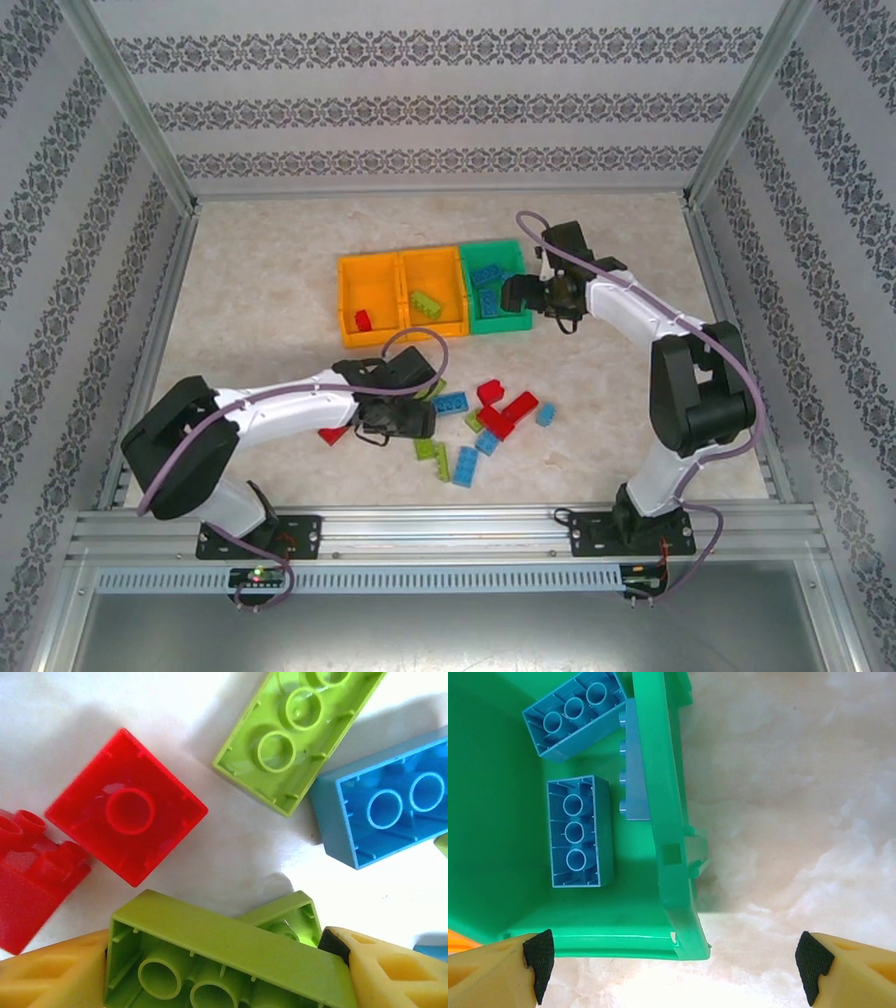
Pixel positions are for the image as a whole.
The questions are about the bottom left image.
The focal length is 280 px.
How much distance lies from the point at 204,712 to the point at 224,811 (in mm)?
35

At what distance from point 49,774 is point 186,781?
0.046 metres

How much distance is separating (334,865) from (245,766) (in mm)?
59

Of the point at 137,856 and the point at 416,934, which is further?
the point at 416,934

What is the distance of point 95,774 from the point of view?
73 millimetres

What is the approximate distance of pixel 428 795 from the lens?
0.305 feet

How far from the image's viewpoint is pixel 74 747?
0.297ft

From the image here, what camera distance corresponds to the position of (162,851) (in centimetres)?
7.9

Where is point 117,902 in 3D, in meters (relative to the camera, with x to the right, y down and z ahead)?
(-0.039, 0.023, 0.105)

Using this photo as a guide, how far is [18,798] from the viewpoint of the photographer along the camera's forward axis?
9.1cm

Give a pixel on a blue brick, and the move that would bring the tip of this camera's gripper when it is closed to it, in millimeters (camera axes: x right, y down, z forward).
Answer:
(385, 808), offset (56, -46, 0)

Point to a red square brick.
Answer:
(126, 815)

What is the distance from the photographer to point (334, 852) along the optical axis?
101 mm

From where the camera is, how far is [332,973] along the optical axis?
7.0 cm

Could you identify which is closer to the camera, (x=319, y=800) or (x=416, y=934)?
(x=319, y=800)

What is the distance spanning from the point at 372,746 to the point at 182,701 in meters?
0.075

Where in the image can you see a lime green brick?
(224, 952)

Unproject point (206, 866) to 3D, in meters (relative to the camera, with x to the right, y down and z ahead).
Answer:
(-0.005, 0.010, 0.108)

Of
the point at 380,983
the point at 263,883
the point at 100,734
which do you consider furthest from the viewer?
the point at 263,883

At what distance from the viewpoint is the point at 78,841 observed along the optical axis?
75 mm
